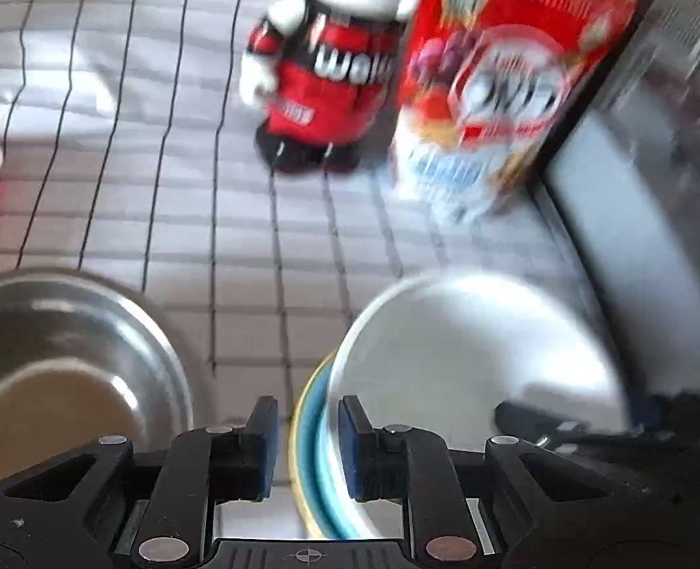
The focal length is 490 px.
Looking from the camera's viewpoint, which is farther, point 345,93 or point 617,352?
point 617,352

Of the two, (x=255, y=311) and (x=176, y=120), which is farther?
(x=176, y=120)

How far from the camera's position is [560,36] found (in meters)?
0.338

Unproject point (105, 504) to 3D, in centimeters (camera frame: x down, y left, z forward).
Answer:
(3.7, 4.0, 6.9)

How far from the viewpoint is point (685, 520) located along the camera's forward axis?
0.059 meters

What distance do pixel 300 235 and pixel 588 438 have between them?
0.263 meters

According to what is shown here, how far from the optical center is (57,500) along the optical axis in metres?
0.069

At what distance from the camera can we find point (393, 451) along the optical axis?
4.06 inches

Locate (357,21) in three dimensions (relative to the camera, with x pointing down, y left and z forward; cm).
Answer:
(-17.8, -0.8, 29.8)

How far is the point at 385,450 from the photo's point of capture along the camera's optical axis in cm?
10.5

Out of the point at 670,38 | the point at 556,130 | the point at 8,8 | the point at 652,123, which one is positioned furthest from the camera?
the point at 556,130

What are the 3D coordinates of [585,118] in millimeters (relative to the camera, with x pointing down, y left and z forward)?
(-164, -238, 429)

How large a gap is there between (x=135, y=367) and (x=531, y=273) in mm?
352

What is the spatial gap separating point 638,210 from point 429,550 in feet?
1.336

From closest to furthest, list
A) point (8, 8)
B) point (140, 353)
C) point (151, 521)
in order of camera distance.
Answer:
point (151, 521) < point (140, 353) < point (8, 8)

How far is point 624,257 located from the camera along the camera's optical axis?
38.8 centimetres

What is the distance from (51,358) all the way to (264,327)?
0.140 m

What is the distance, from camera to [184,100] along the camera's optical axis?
0.387m

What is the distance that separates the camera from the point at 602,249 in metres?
0.414

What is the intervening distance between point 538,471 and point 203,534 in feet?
0.201

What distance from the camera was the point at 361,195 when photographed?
16.80 inches

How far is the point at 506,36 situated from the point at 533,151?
0.394 feet

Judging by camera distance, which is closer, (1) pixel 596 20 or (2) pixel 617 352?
(1) pixel 596 20
